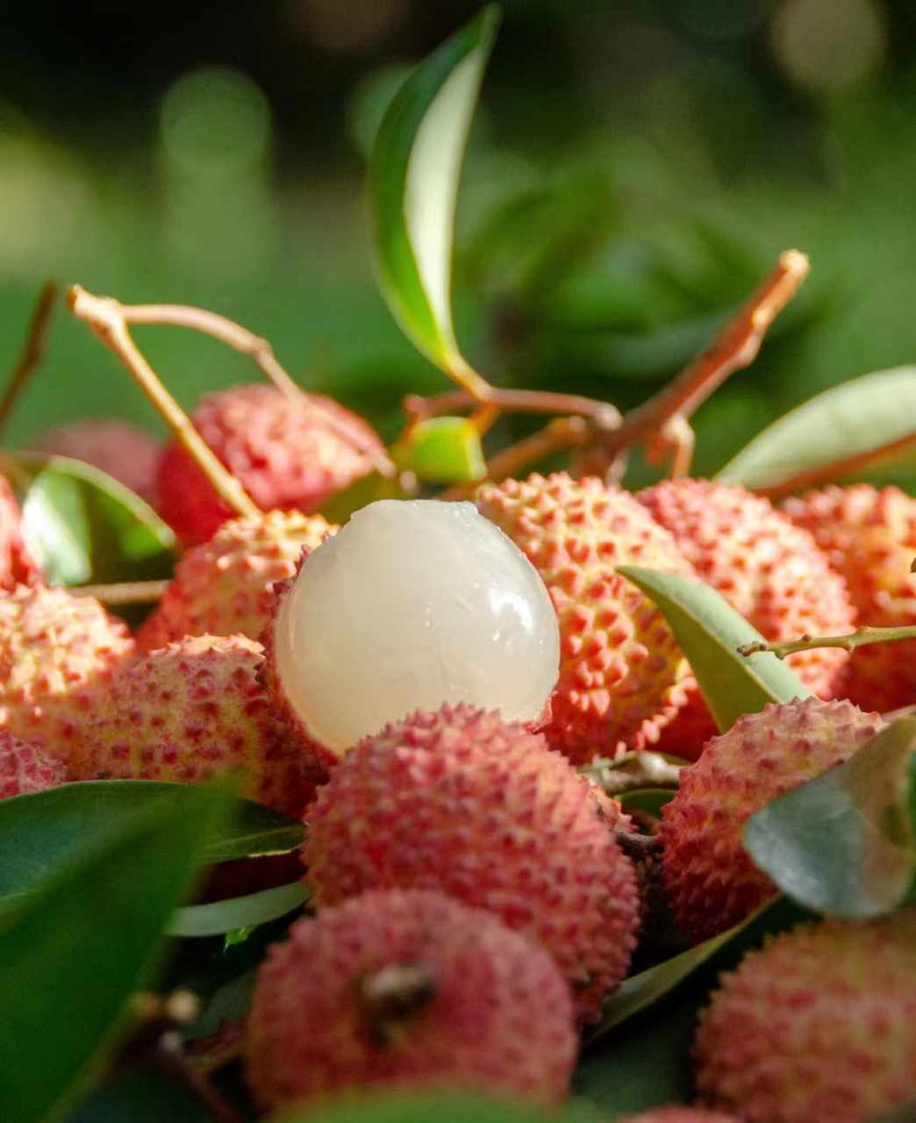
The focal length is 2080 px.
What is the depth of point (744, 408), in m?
0.381
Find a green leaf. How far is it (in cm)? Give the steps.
Pixel: (718, 647)
Opposite edges: (634, 566), (767, 701)
Span in the image = √((767 - 634)² + (701 - 566)²) = 190 px
Actual span ≈ 2.1 cm
Distance = focal length · actual span / span in the image = 2080 · 2.1 / 190 = 23.0 cm
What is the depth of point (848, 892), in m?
0.180
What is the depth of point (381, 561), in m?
0.214
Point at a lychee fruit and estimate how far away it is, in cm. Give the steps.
Pixel: (481, 837)
Opposite edges: (339, 766), (635, 914)
Span in the image = √((635 - 339)² + (914 - 766)²) = 331 px
Actual span ≈ 3.0 cm
Distance = focal length · actual span / span in the image = 2080 · 3.0 / 331 = 18.9 cm
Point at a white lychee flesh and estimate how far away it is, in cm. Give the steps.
Pixel: (413, 624)
Opposite edges: (274, 646), (550, 601)
Span in the image = √((550 - 274)² + (646 - 601)²) = 280 px
Actual span ≈ 2.9 cm
Distance = focal length · actual span / span in the image = 2080 · 2.9 / 280 = 21.5 cm
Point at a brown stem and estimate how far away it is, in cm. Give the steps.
Pixel: (261, 361)
Opposite edges: (123, 304), (392, 464)
Span in the image = √((392 - 123)² + (464 - 304)²) = 313 px
Actual span ≈ 4.3 cm
Distance = focal length · actual span / span in the image = 2080 · 4.3 / 313 = 28.6 cm
